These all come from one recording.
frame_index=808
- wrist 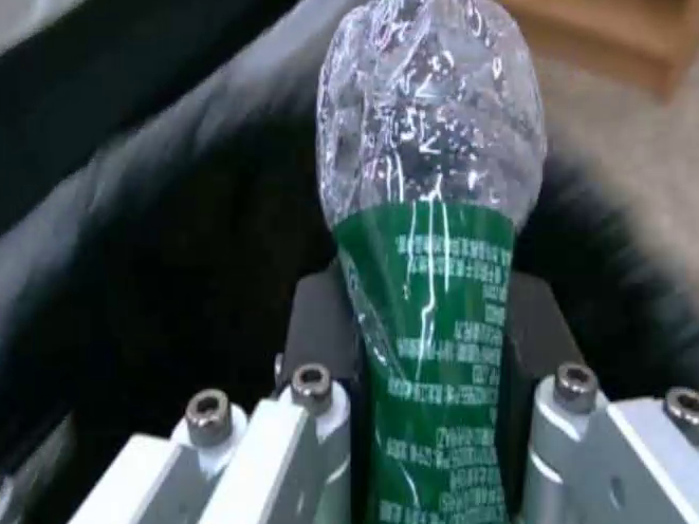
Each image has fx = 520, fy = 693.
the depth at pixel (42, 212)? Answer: 0.558 meters
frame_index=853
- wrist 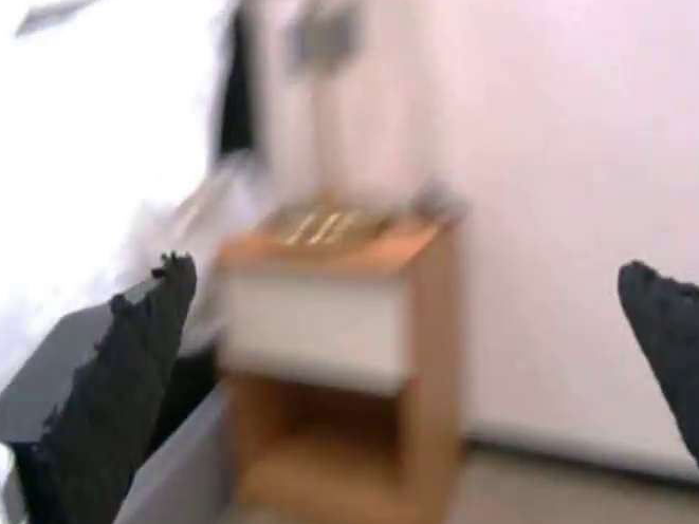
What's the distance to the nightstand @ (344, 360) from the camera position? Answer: 0.887 meters
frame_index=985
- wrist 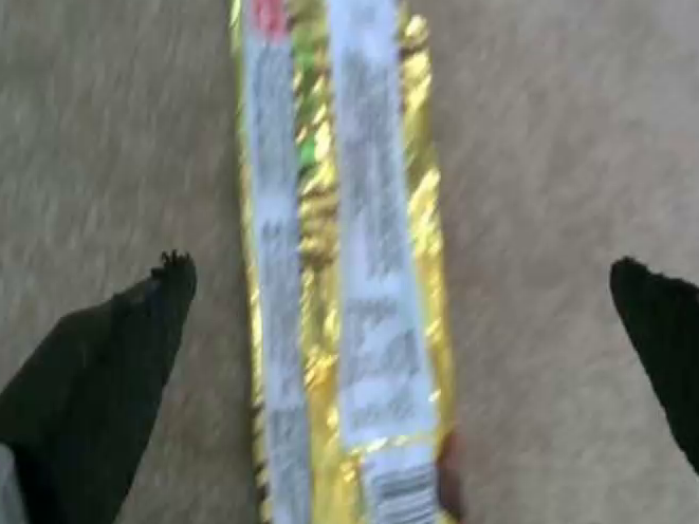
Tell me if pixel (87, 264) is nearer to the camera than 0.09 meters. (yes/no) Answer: no
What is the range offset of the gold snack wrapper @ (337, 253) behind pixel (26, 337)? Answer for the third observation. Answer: 0.040 meters
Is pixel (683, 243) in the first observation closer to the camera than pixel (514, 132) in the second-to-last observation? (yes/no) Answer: yes
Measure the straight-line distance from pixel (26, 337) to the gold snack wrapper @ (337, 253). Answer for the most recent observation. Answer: 0.094 meters
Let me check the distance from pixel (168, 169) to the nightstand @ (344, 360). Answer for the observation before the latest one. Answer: 0.457 meters
